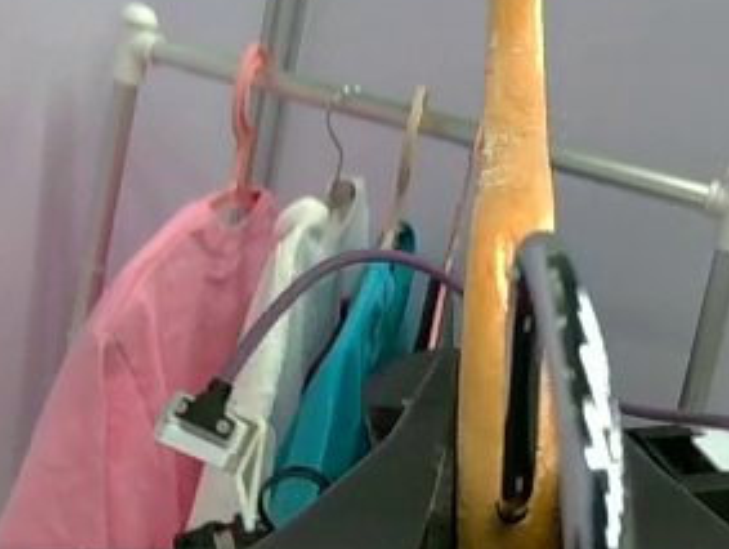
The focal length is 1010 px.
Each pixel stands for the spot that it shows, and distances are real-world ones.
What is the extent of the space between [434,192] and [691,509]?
90.7cm

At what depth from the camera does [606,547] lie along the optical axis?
7.8cm

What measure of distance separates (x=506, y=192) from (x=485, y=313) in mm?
26

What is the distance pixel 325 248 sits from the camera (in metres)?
0.730

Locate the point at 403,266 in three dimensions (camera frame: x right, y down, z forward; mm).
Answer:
(29, -6, 716)

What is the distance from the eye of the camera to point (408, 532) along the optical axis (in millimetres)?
86

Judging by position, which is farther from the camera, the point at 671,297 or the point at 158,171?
the point at 158,171

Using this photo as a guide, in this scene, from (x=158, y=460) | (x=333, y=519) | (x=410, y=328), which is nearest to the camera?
(x=333, y=519)

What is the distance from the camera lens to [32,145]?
90.5cm

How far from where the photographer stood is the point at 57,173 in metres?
0.937

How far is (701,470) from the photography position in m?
0.424

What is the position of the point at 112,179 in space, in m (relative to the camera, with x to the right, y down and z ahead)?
(-0.207, -0.080, 0.883)

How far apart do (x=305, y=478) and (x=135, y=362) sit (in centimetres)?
14.2

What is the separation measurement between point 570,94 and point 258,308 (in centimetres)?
41.3

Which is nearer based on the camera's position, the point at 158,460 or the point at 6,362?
the point at 158,460

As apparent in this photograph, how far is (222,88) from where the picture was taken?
1.045 m

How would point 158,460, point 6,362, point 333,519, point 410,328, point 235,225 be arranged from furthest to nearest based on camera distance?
point 6,362 > point 235,225 > point 410,328 > point 158,460 > point 333,519

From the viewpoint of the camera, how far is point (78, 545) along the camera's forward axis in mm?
654

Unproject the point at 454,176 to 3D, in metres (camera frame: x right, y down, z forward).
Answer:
(0.089, -0.095, 0.973)

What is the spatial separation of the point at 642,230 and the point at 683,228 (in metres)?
0.039

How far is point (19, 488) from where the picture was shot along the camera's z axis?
0.652 m

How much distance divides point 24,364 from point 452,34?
1.641 feet

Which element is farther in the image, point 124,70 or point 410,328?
point 124,70
